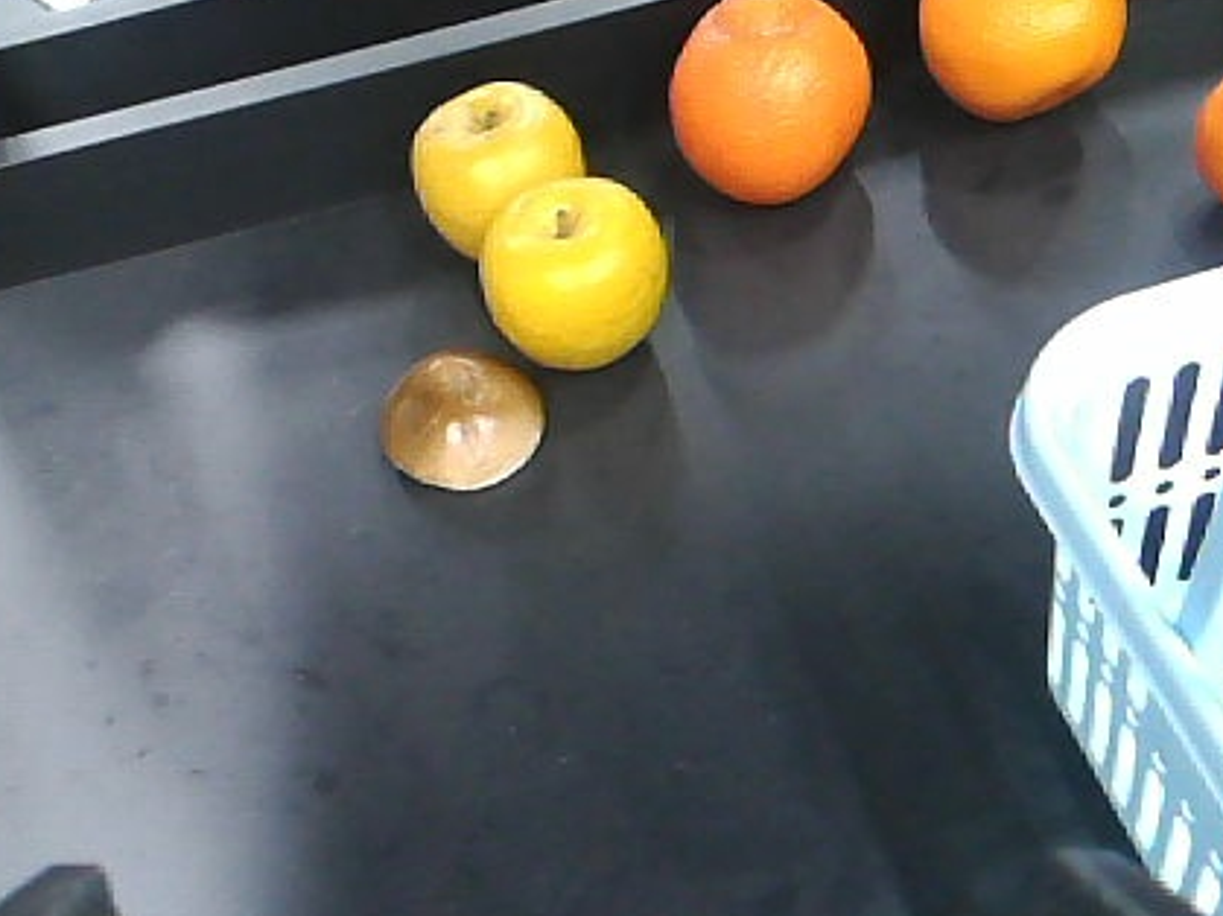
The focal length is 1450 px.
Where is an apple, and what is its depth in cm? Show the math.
Location: (491, 144)
Opposite edges: (423, 208), (556, 103)
Size in pixels = sqrt((556 - 423)^2 + (208 - 103)^2) = 169 px
Real size: about 7.7 cm
Depth = focal length * real size / size in pixels = 1450 * 7.7 / 169 = 66.1 cm
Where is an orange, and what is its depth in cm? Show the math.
Location: (772, 74)
Opposite edges: (689, 39), (850, 150)
Size in pixels = sqrt((850 - 689)^2 + (150 - 39)^2) = 196 px
Real size: about 8.9 cm
Depth = focal length * real size / size in pixels = 1450 * 8.9 / 196 = 65.8 cm
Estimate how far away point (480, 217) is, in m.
0.66
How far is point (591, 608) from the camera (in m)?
0.57
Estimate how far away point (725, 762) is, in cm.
51.8
